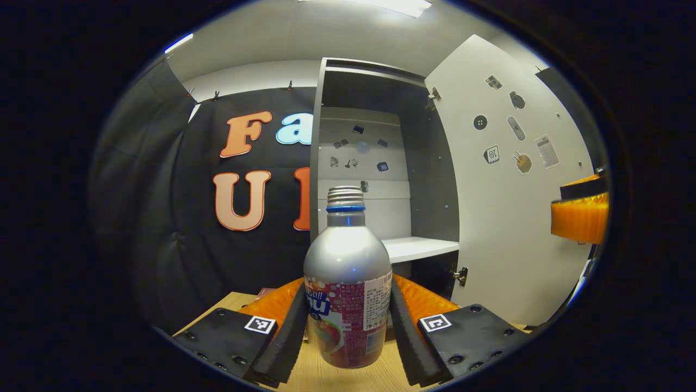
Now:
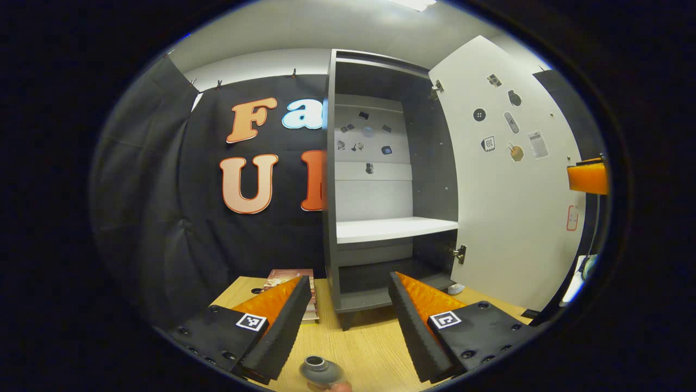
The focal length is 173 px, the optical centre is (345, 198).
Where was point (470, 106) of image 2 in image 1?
[469, 113]
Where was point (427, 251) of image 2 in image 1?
[426, 273]
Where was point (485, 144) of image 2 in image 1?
[488, 155]
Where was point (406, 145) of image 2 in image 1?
[404, 160]
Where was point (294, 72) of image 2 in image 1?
[290, 84]
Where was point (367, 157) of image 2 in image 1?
[362, 174]
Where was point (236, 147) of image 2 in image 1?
[229, 162]
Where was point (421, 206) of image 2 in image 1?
[420, 226]
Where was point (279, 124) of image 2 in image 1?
[273, 139]
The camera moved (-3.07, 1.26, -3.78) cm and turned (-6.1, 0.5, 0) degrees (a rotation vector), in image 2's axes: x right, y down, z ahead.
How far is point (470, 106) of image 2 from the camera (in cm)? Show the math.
Match in image 1: (469, 113)
Lens distortion: too large to triangulate
Depth ≈ 30.6 cm
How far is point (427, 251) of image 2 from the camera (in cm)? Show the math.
Match in image 1: (426, 273)
Lens distortion: too large to triangulate
Depth ≈ 54.7 cm
